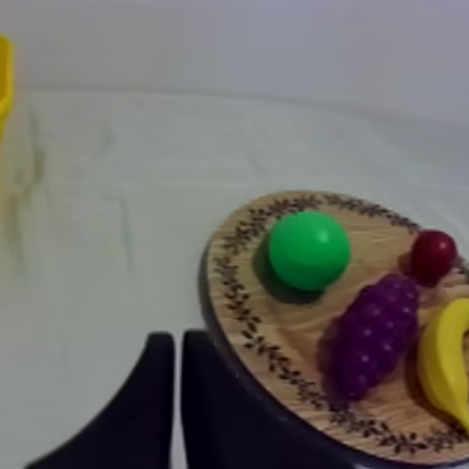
<question>Wider than 0.1 meters? I mean the green pear at [310, 249].</question>
<answer>no</answer>
<question>Hey, which is nearer the camera, the small red fruit at [433, 254] or the purple grapes at [371, 330]?</question>
<answer>purple grapes</answer>
<question>Give the 3D distance separating the round wooden board at [258, 330] and the banana at [450, 360]. In m, please. Number only.</question>
<answer>0.158</answer>
<question>From the small red fruit at [433, 254], how far is the purple grapes at [371, 330]? In m, please. Number only.</question>
<answer>0.174</answer>
